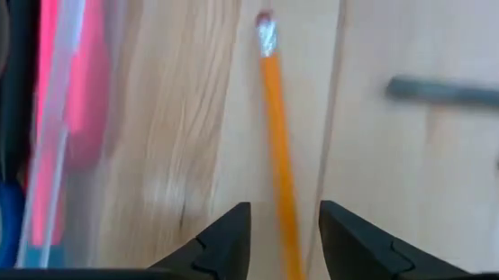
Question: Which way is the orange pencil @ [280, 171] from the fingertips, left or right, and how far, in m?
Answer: left 0.002 m

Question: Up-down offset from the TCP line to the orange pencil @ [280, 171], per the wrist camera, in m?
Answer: up 0.011 m

